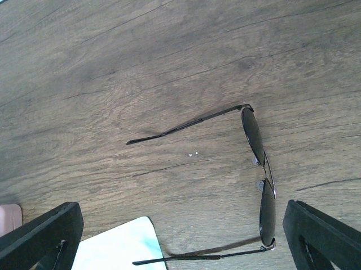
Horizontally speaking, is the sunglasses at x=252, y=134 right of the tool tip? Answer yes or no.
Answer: Yes
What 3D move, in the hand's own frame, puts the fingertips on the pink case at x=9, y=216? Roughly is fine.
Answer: 26cm to the left, 18cm down, 17cm forward
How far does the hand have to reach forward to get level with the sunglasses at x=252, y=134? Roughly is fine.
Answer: 12cm
